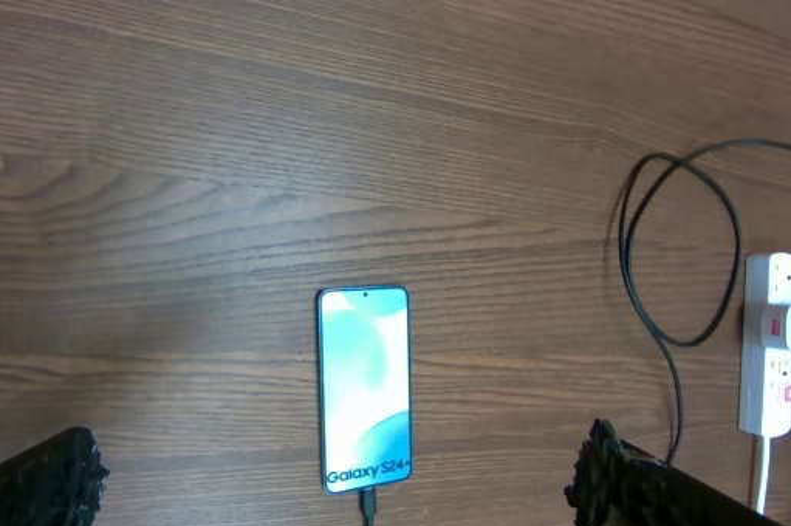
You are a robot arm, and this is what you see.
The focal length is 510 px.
The approach-axis offset between the TCP and the phone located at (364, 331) is twenty-six centimetres.
For alignment with the phone, the direction of travel is right.
